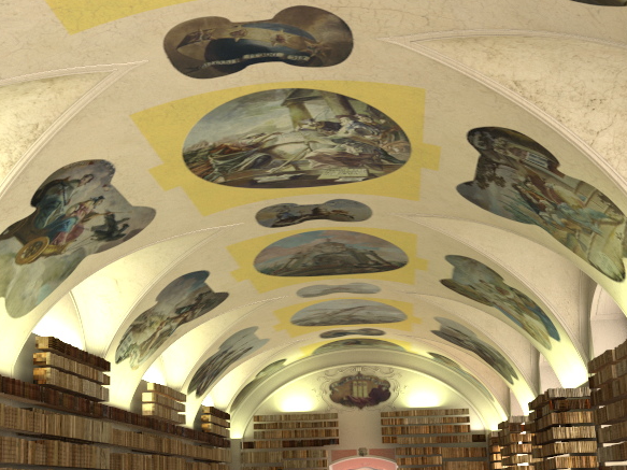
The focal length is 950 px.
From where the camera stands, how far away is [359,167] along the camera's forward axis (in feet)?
56.3

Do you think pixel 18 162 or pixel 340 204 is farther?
pixel 340 204

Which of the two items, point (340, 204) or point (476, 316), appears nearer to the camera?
point (340, 204)

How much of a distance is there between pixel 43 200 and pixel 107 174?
3.66 ft

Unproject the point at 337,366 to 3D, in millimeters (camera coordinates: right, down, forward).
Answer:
(952, 5337, 38748)

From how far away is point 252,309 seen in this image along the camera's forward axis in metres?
27.9

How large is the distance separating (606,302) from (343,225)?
5.71 meters

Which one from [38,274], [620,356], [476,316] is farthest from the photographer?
[476,316]

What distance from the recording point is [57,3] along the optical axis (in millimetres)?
10645

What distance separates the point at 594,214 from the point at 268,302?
14.2 m

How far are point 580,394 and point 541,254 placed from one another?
3.06 metres

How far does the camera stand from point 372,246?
22690mm

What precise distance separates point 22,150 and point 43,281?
4.13 meters

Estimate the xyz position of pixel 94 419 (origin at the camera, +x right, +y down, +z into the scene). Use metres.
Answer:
(-5.10, 4.31, 21.73)

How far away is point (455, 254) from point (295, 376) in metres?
18.6

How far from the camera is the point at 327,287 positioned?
27.3 m

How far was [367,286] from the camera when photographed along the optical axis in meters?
27.2

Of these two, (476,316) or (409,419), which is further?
(409,419)

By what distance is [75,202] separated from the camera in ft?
51.0

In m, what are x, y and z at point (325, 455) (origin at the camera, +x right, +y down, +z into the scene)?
(0.46, 8.63, 37.13)

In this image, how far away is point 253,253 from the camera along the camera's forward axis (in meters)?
22.4

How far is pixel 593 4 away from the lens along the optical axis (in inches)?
391

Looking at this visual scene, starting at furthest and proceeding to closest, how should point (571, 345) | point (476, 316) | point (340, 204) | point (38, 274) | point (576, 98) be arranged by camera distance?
1. point (476, 316)
2. point (571, 345)
3. point (340, 204)
4. point (38, 274)
5. point (576, 98)
